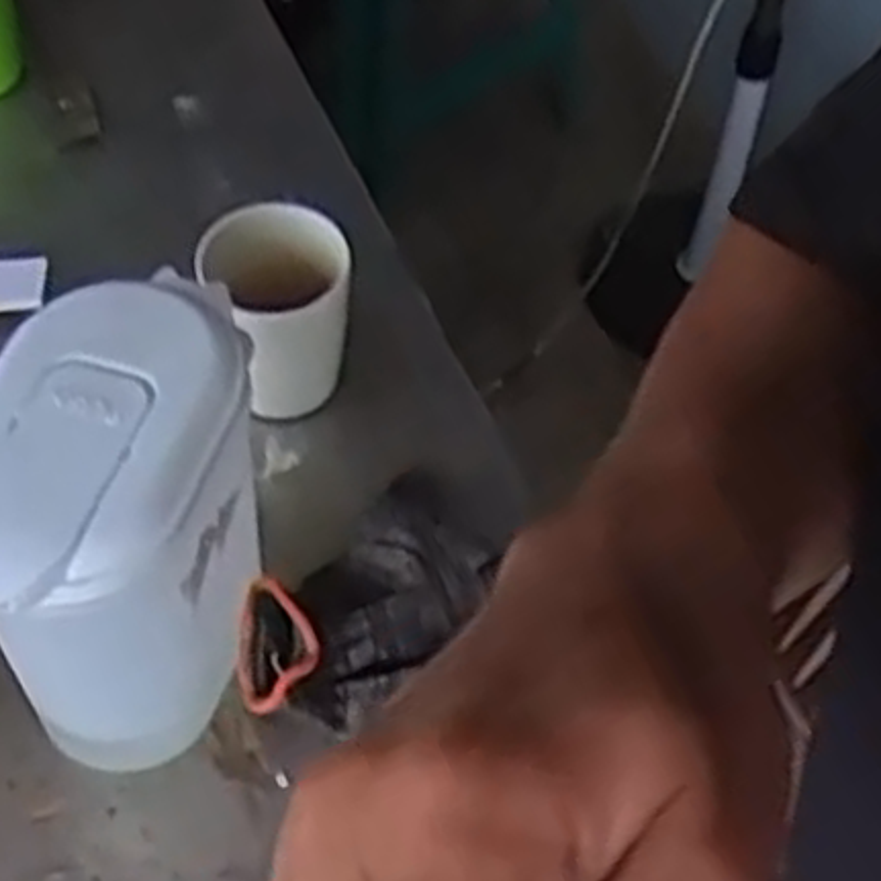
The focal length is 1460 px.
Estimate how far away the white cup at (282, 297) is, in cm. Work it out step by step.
Opposite edges: (272, 201), (272, 420)
Real span ≈ 11.1 cm
Span in pixels = 420 − 201 = 219 px
Distance from the camera = focal length × real span ÷ span in pixels = 1460 × 11.1 ÷ 219 = 74.0 cm
